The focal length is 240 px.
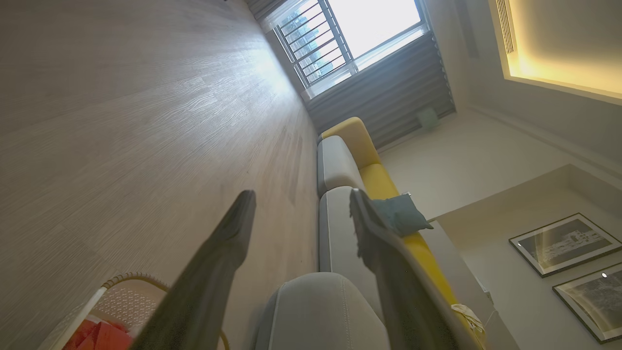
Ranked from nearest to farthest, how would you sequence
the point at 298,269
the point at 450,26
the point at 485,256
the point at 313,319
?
1. the point at 313,319
2. the point at 298,269
3. the point at 485,256
4. the point at 450,26

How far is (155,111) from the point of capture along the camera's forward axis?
0.781 meters

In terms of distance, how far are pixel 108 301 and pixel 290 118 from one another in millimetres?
2083

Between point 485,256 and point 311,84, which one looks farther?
point 311,84

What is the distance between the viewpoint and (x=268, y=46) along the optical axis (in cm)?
297.1

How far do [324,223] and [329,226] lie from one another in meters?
0.064

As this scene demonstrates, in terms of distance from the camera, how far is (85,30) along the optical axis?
25.54 inches

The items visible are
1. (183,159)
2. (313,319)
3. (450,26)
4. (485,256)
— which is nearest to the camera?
(313,319)

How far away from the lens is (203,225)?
0.763 metres

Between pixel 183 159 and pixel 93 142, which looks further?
pixel 183 159

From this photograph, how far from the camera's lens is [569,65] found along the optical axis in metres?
1.858

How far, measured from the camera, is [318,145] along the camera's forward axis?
2707 mm

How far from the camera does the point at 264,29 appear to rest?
2970 millimetres

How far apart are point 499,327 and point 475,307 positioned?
0.515 ft

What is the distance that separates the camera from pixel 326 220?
1.600m

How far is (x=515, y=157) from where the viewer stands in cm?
221.9

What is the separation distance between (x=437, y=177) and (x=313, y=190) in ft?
4.904

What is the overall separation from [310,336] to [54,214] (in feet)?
2.014

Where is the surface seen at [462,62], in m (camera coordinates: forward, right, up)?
(3.002, 1.974, 1.349)

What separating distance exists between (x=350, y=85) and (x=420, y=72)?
93.7 cm

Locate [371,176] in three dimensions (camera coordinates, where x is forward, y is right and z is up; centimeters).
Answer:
(265.3, 69.4, -10.5)

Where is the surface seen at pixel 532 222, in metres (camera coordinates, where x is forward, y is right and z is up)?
(1.893, 1.855, -0.458)
